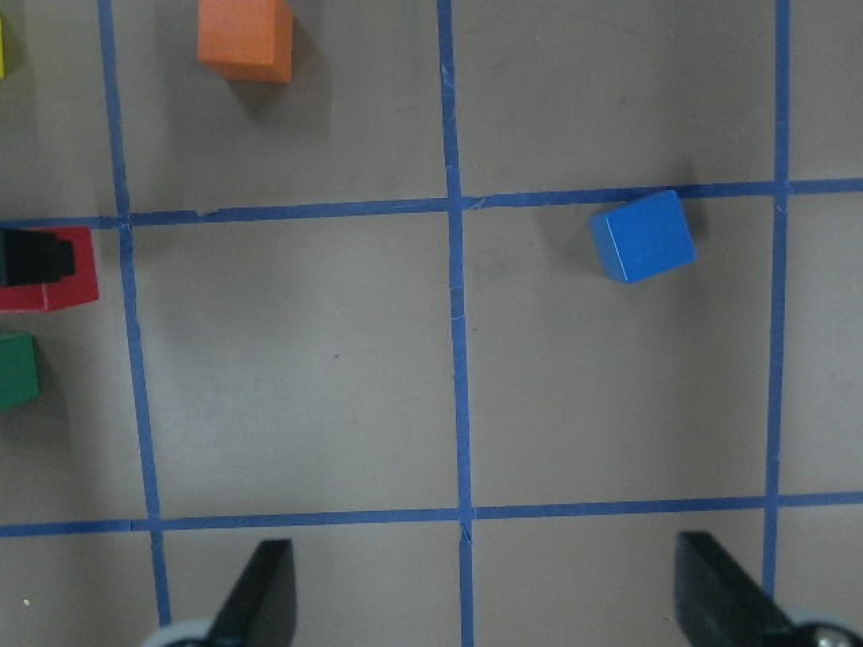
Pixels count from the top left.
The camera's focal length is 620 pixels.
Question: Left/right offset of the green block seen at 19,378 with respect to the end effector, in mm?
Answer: left 319

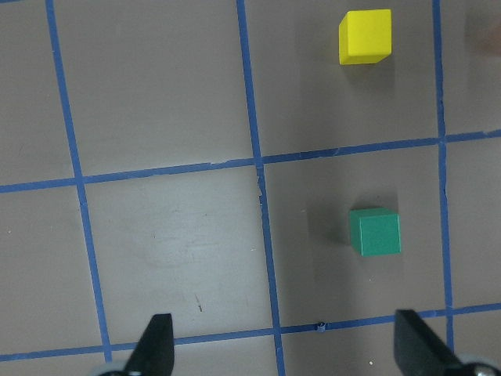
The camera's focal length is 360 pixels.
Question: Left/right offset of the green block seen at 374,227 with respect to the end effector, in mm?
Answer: right 135

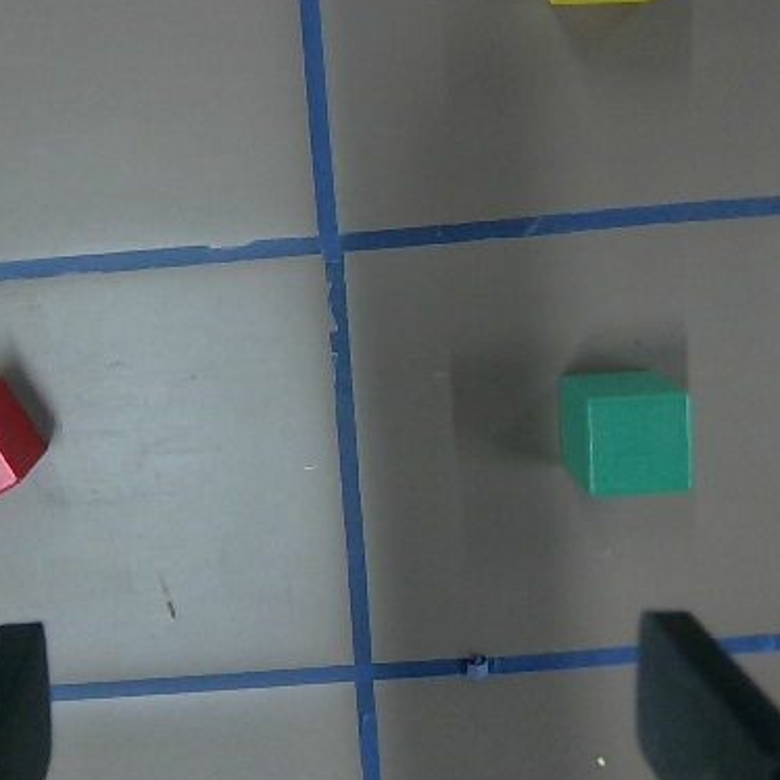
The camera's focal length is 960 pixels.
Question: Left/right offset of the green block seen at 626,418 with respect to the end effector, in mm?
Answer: right 161

